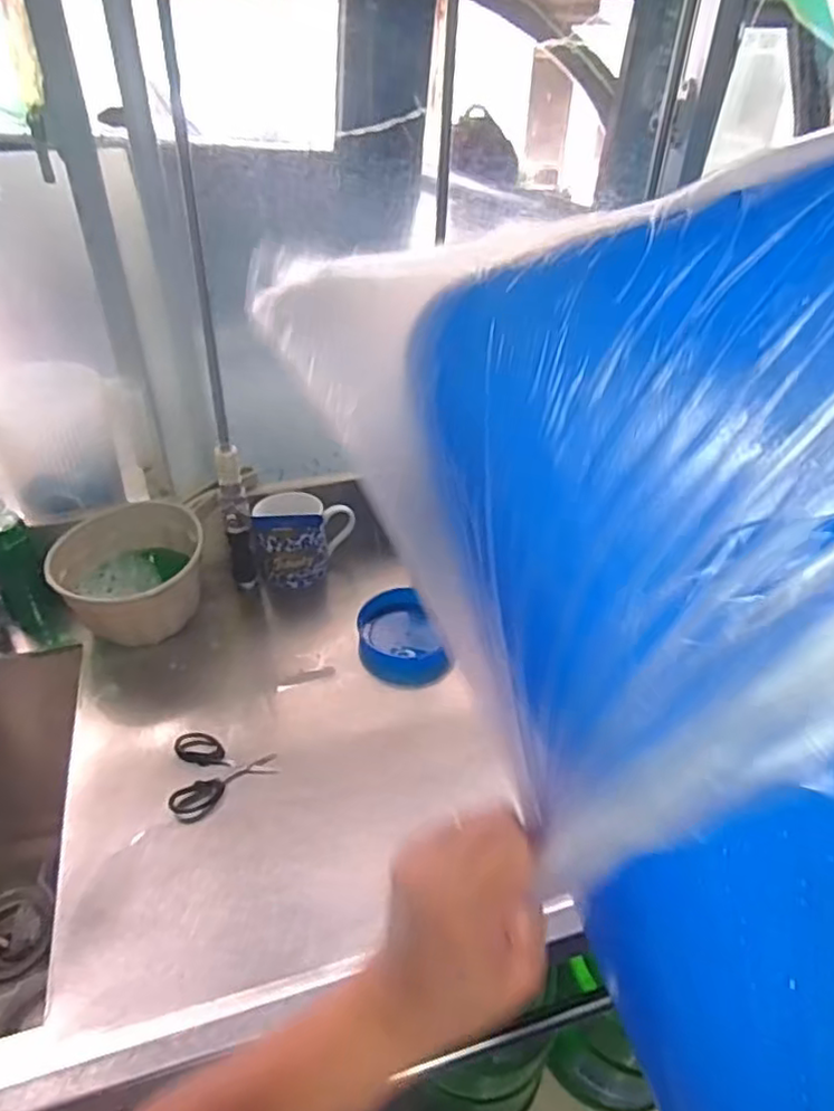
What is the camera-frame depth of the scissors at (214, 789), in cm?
70.2
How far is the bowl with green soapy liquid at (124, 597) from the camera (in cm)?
82.1
